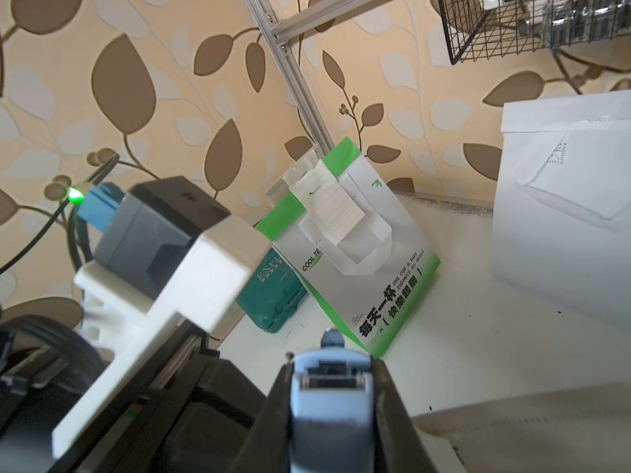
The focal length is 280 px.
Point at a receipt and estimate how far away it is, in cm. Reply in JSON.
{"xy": [331, 207], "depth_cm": 43.1}
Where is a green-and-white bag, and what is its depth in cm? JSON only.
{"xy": [371, 278], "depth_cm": 44.7}
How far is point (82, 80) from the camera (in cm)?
46.9
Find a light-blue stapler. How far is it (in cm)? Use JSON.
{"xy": [330, 413], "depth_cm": 7.4}
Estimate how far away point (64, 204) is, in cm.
48.0
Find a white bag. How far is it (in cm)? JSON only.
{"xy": [616, 216], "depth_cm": 31.1}
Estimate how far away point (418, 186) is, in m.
0.672
